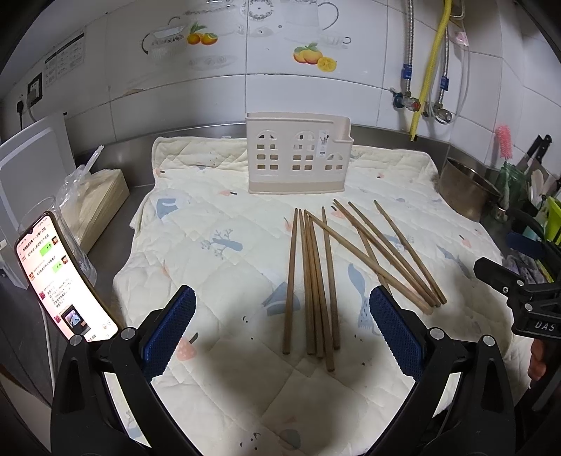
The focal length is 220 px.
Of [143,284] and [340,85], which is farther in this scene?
[340,85]

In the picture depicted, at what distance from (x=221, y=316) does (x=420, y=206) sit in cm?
43.3

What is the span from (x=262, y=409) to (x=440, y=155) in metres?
0.769

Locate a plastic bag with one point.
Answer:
(95,200)

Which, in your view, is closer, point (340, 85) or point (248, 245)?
point (248, 245)

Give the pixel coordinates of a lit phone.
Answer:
[63, 277]

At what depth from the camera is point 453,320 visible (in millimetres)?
190

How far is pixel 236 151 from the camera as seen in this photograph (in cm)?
42.3

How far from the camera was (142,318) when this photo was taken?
0.188m

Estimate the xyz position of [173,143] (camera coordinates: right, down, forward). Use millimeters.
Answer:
(-226, -171, 382)

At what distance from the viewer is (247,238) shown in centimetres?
30.4

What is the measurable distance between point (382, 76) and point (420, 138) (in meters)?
0.214

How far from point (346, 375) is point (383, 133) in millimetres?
532

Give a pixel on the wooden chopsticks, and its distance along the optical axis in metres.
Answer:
(319, 281), 0.247 metres

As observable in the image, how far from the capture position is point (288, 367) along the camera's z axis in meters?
0.168

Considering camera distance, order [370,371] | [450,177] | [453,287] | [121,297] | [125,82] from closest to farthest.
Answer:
[370,371] < [121,297] < [453,287] < [125,82] < [450,177]

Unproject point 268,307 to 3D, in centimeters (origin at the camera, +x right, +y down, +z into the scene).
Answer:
(-1.5, 8.6, 21.9)

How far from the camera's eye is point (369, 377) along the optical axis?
15.5 centimetres

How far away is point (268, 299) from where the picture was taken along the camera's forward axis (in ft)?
0.750

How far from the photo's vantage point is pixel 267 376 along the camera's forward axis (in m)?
0.160
